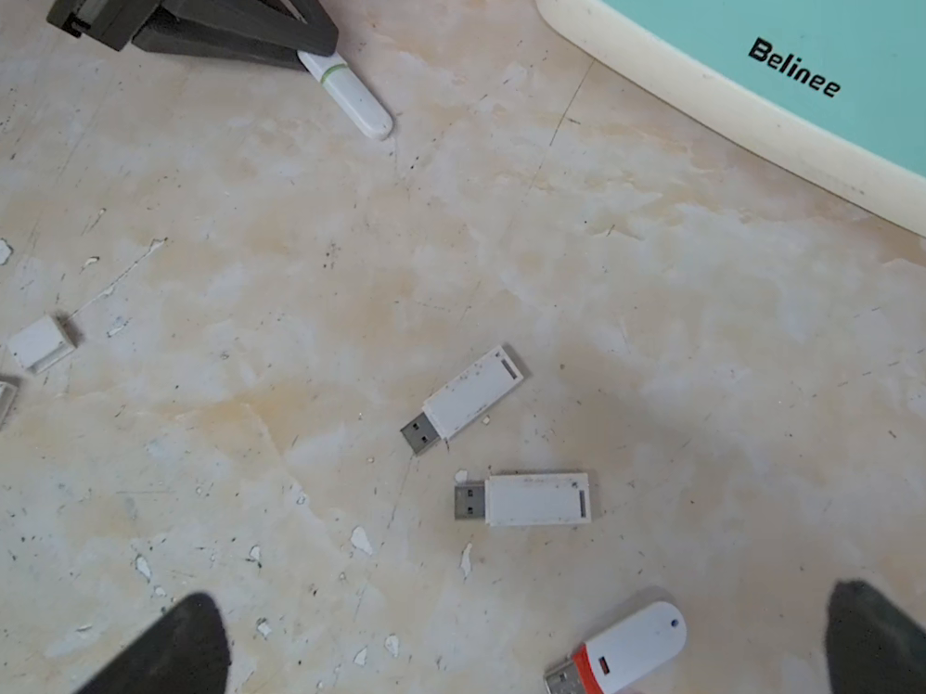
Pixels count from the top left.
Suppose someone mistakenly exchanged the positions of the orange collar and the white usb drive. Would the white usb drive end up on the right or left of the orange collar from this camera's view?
Right

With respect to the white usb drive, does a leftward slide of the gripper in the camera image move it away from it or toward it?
Toward it

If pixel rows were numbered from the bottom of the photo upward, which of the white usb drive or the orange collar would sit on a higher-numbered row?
The white usb drive

